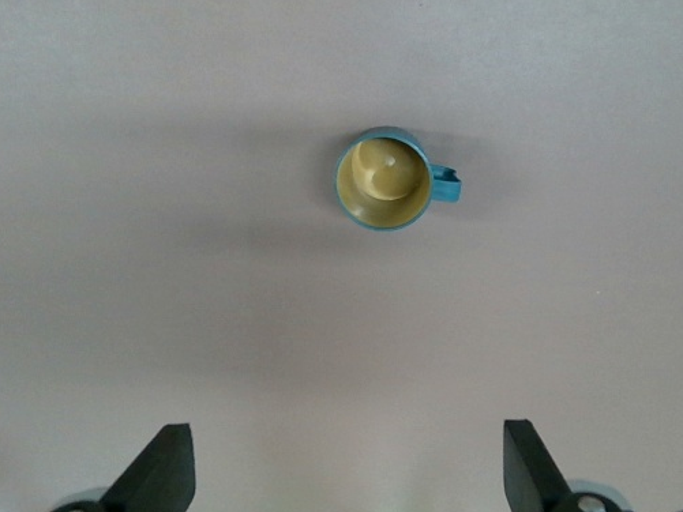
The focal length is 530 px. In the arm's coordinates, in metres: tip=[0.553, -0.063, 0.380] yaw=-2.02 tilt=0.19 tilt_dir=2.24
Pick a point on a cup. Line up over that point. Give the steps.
Cup: at (387, 183)
Spot straight below the gripper: (400, 192)
Offset right in the image ≈ -0.013 m
Offset up in the image ≈ 0.009 m
Image right, in the arm's axes = (cos(yaw), sin(yaw)) = (cos(-2.02), sin(-2.02)) = (-0.434, -0.901)
Image up, in the arm's axes = (-sin(yaw), cos(yaw)) = (0.901, -0.434)
Move = offset right · image right + offset up · image up = -0.013 · (-0.434, -0.901) + 0.009 · (0.901, -0.434) = (0.014, 0.008) m
New position = tip + move = (0.553, -0.063) + (0.014, 0.008) = (0.567, -0.055) m
Length of the move = √(0.014² + 0.008²) = 0.016 m
Already lined up (within 0.02 m)? 0.016 < 0.02, so yes
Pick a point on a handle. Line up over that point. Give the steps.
Handle: at (445, 183)
Spot straight below the gripper: (400, 192)
Offset right in the image ≈ 0.041 m
Offset up in the image ≈ 0.022 m
Image right, in the arm's axes = (cos(yaw), sin(yaw)) = (cos(-2.02), sin(-2.02)) = (-0.434, -0.901)
Image up, in the arm's axes = (-sin(yaw), cos(yaw)) = (0.901, -0.434)
Move = offset right · image right + offset up · image up = 0.041 · (-0.434, -0.901) + 0.022 · (0.901, -0.434) = (0.002, -0.046) m
New position = tip + move = (0.553, -0.063) + (0.002, -0.046) = (0.555, -0.109) m
Length of the move = √(0.002² + (-0.046)²) = 0.046 m
Already lined up (within 0.02 m)? 0.046 ≥ 0.02, so no
